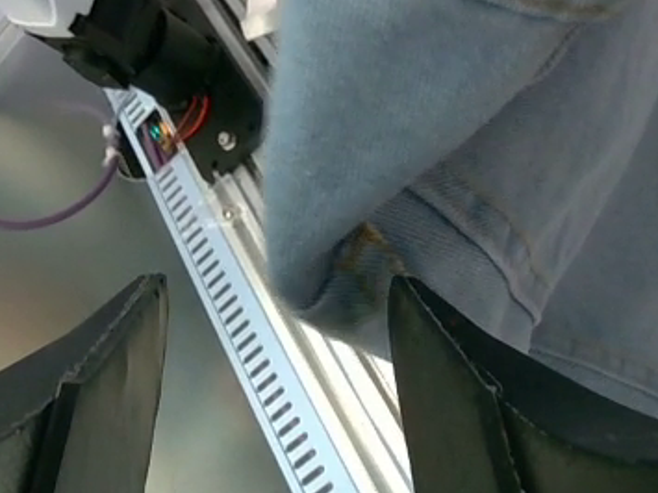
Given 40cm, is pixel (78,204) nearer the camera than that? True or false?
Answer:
false
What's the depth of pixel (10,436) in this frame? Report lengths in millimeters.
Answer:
70mm
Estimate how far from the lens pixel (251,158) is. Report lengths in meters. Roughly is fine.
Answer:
0.53m
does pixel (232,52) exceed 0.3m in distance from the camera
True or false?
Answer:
true
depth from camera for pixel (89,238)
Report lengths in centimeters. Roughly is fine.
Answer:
61cm
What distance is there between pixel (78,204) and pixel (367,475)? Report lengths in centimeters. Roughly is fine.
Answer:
32cm
